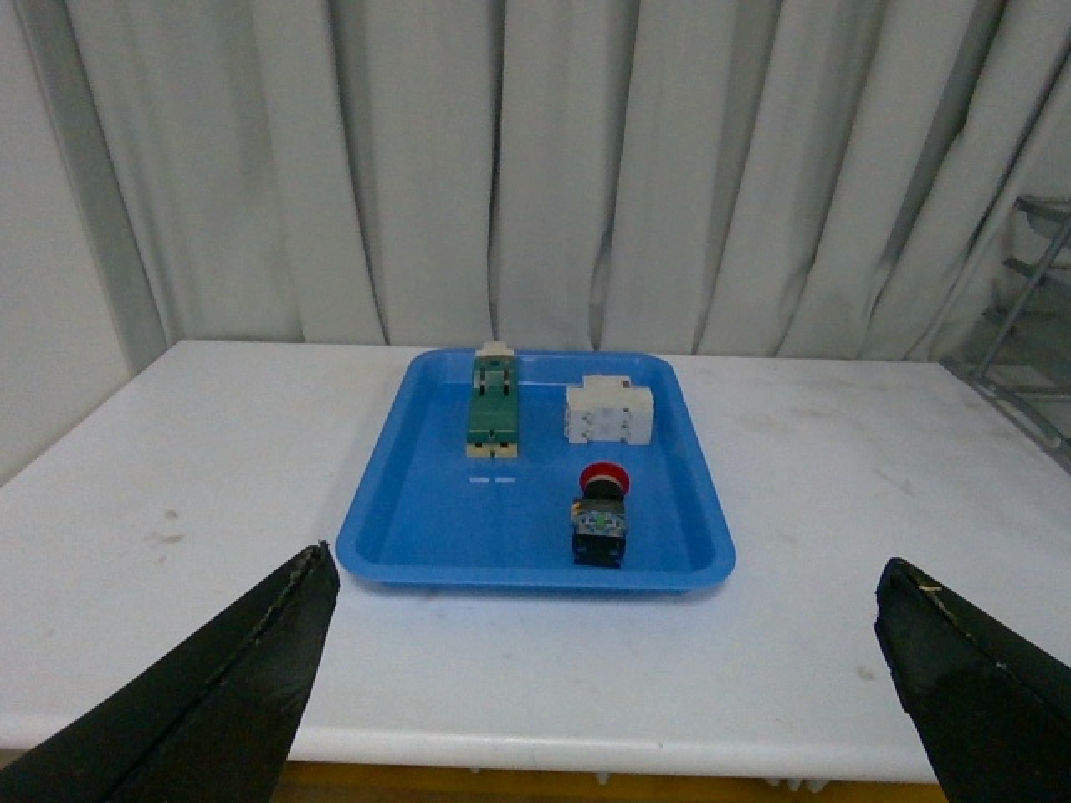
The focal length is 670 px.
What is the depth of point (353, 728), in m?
0.355
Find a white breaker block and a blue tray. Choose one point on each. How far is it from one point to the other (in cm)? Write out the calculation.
White breaker block: at (608, 409), depth ≈ 57.6 cm
Blue tray: at (440, 517), depth ≈ 50.3 cm
Gap in the image plane ≈ 15.7 cm
Depth gap = 57.6 - 50.3 = 7.3 cm
Straight-line distance = √(gap in the image plane² + depth gap²) = √(15.7² + 7.3²) = 17.3 cm
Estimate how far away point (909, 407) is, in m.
0.660
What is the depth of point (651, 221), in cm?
65.2
